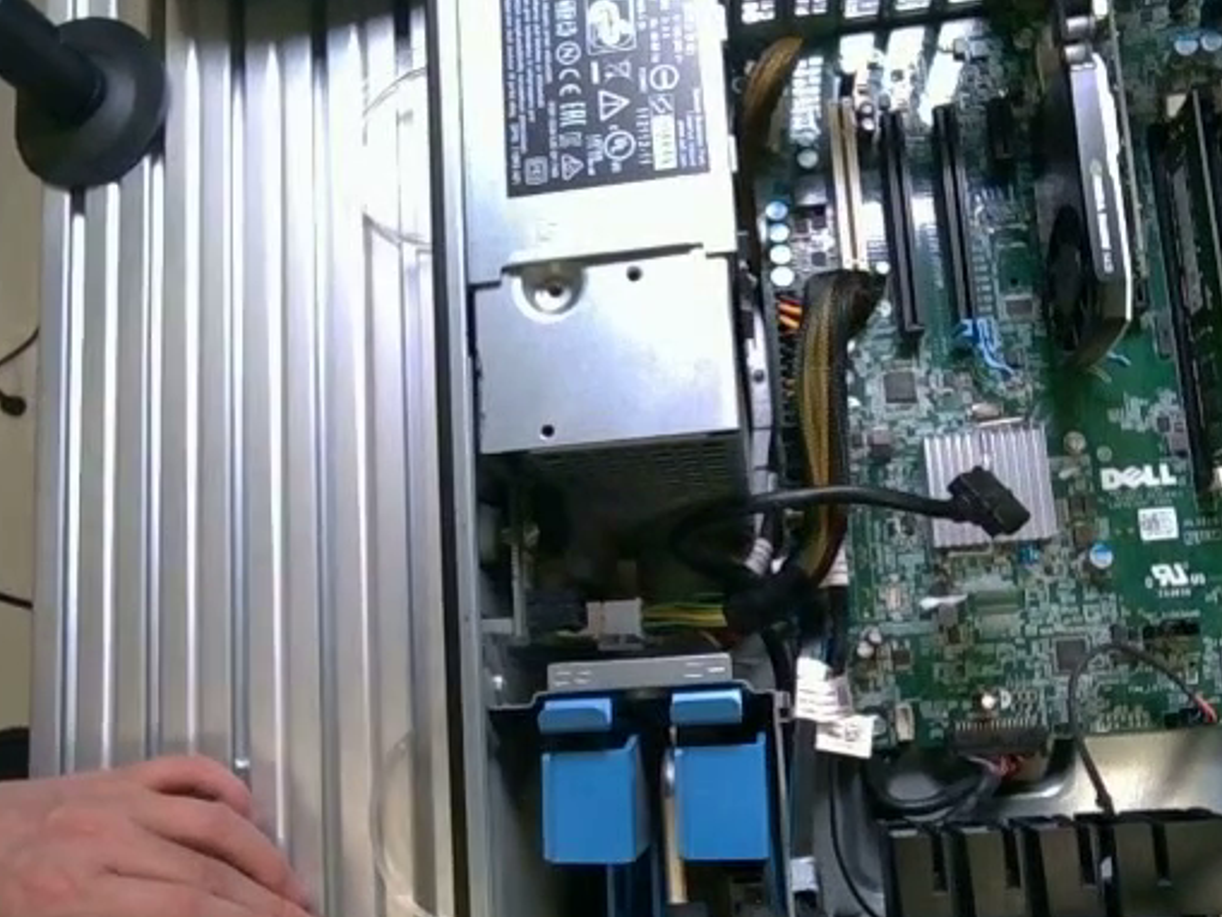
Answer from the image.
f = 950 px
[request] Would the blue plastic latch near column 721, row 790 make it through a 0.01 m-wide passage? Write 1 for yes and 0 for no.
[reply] 0
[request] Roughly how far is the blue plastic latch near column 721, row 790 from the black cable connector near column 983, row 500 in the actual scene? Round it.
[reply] 0.14 m.
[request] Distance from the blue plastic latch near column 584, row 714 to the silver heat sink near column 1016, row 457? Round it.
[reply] 0.21 m.
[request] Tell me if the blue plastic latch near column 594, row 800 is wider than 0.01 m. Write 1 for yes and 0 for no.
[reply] 1
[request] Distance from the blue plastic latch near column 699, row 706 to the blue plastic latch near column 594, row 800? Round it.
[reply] 0.03 m.
